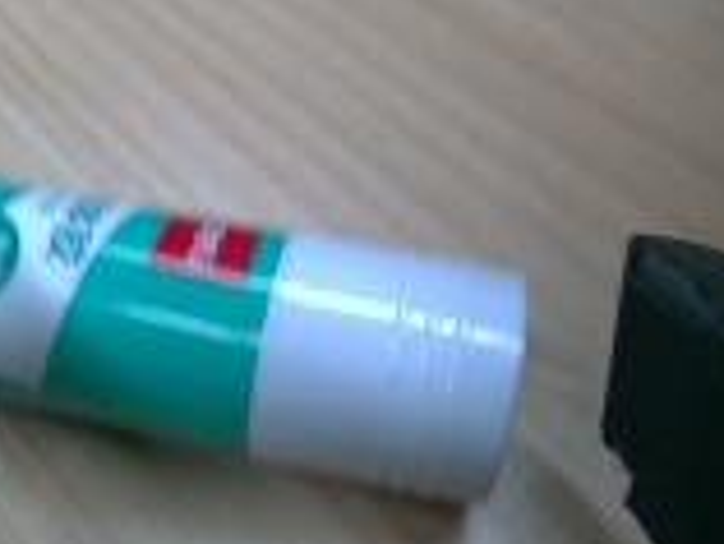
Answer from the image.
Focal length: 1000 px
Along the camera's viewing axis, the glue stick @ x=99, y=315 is 0.102 meters out.
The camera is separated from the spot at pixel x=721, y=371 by 0.084 meters.
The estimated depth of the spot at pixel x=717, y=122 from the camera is 0.156 meters.
